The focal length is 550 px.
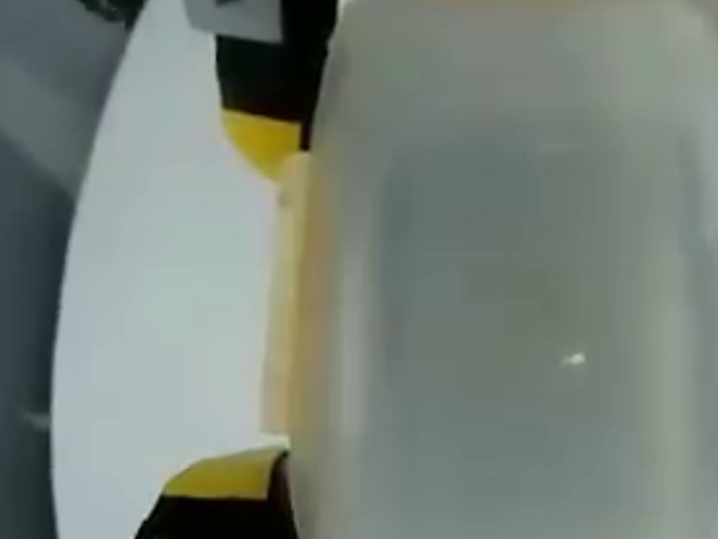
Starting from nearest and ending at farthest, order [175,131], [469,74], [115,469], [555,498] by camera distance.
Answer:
[555,498] < [469,74] < [115,469] < [175,131]

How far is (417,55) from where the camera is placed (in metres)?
0.112

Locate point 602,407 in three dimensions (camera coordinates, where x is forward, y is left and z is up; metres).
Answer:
(0.083, -0.038, -0.024)

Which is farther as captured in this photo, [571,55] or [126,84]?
[126,84]

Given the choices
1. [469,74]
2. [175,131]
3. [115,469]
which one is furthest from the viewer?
[175,131]

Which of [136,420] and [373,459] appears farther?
[136,420]

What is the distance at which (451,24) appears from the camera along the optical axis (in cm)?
11.2

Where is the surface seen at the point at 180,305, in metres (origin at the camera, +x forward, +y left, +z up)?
(0.215, 0.073, -0.016)

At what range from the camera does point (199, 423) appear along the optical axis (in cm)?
20.1

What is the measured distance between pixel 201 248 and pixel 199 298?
19 millimetres

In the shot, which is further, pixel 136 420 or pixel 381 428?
pixel 136 420

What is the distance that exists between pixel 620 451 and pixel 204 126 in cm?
20.9

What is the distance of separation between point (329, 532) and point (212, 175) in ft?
0.534

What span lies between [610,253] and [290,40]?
7.8 centimetres

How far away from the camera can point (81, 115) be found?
0.898ft

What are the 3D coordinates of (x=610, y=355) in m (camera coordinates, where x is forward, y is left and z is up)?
(0.084, -0.041, -0.015)

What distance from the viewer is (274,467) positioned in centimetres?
10.4

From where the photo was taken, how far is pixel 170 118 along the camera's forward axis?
24.0 cm

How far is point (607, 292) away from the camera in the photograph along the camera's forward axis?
8.7 cm

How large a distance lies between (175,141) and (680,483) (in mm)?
228

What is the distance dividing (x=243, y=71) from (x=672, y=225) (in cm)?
9.8

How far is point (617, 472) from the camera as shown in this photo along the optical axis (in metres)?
0.079

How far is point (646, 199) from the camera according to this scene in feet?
0.289
